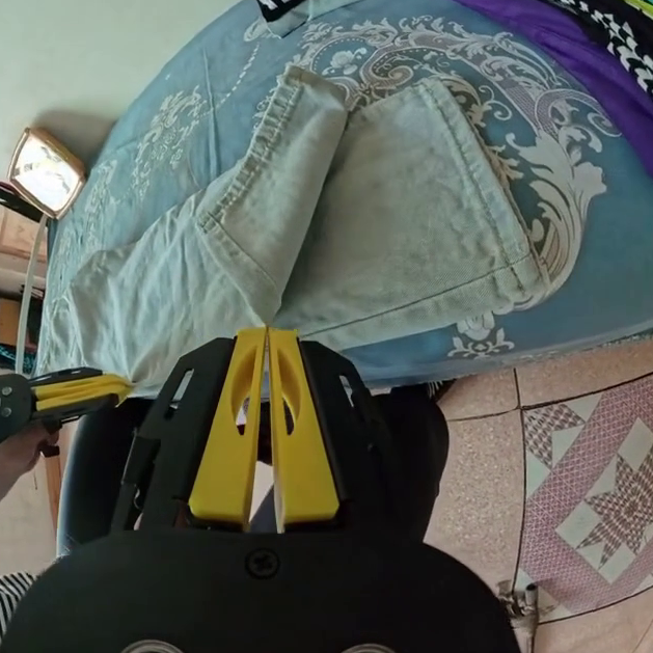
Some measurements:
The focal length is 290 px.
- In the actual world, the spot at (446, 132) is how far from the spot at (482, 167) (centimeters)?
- It's about 5.0 centimeters.
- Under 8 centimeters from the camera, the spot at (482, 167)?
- no
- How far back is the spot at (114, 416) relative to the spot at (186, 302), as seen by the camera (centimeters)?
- By about 12.0 centimeters.
